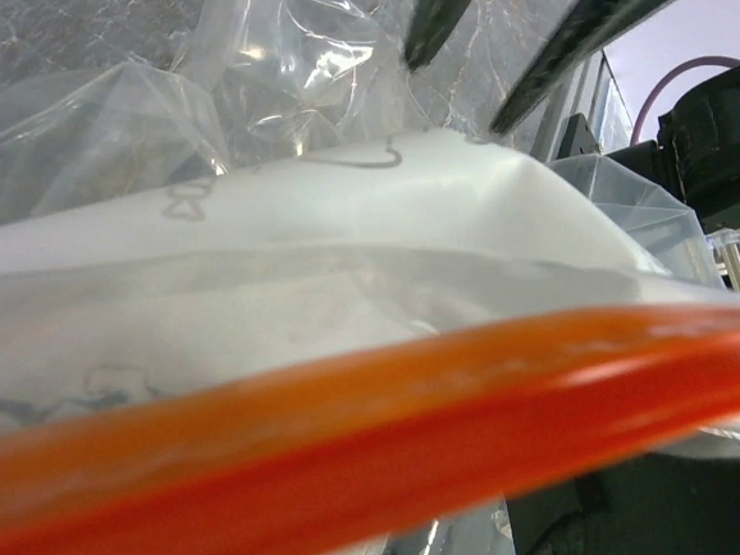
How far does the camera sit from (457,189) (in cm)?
6.2

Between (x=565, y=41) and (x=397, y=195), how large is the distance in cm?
6.9

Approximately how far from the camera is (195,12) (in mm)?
157

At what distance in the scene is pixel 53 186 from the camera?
0.118m

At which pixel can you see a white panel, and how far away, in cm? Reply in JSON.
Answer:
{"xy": [355, 198], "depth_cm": 5.9}

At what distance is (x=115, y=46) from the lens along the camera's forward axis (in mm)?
136

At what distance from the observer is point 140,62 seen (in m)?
0.141

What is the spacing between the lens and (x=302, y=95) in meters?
0.188

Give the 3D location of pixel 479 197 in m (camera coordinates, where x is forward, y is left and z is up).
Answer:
(0.062, -0.014, 0.010)

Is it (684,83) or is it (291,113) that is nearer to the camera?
(291,113)

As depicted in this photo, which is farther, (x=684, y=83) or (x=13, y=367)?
(x=684, y=83)

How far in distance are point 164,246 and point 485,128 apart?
0.275 meters

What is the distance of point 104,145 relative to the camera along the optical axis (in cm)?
12.9

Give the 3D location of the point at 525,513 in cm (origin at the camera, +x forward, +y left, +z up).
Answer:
(10.1, -3.2, -4.9)

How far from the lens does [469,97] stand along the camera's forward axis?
0.958 ft

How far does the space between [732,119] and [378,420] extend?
33.2 cm

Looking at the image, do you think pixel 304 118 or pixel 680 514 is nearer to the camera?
pixel 680 514

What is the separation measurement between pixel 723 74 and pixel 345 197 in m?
0.341
